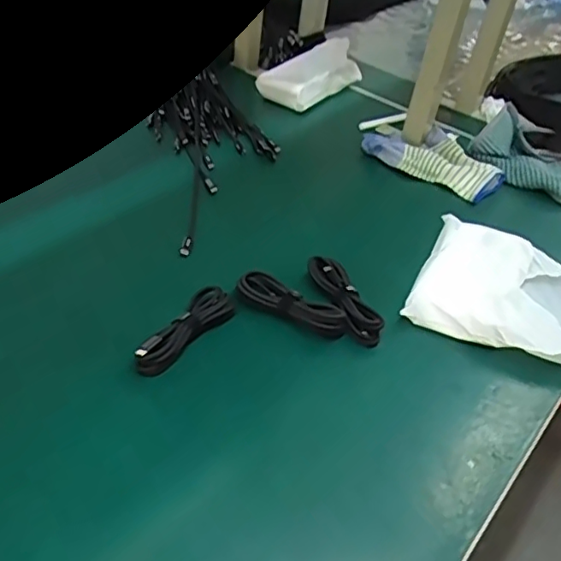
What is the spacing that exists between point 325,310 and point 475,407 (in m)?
0.150

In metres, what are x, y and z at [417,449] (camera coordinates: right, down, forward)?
(0.106, 0.130, 0.456)

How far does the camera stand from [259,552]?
1.290 ft

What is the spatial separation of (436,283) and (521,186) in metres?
0.288

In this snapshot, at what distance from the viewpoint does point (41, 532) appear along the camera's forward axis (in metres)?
0.394

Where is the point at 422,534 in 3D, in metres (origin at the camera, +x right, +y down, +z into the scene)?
(0.096, 0.172, 0.400)

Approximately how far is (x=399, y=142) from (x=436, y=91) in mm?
78

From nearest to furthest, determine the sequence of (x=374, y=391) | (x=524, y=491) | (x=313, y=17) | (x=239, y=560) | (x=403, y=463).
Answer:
(x=239, y=560) < (x=403, y=463) < (x=374, y=391) < (x=313, y=17) < (x=524, y=491)

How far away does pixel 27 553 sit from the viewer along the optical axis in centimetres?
38.2

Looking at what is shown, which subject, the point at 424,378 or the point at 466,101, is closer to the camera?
the point at 424,378

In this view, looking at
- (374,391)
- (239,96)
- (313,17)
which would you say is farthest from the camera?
(313,17)

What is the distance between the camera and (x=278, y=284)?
1.827ft

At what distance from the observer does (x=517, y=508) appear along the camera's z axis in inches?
48.27

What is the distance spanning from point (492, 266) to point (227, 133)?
0.397 metres

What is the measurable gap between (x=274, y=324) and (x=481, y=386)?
0.616ft

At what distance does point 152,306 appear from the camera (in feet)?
1.765

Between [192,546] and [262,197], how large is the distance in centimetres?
42.6

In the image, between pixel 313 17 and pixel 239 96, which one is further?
pixel 313 17

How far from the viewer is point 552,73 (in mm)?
1059

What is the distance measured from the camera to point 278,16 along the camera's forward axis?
1.017 m

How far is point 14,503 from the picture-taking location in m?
0.408

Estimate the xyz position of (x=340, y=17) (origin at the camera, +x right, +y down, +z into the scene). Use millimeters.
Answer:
(143, -623, 1400)

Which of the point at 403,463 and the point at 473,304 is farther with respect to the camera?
the point at 473,304
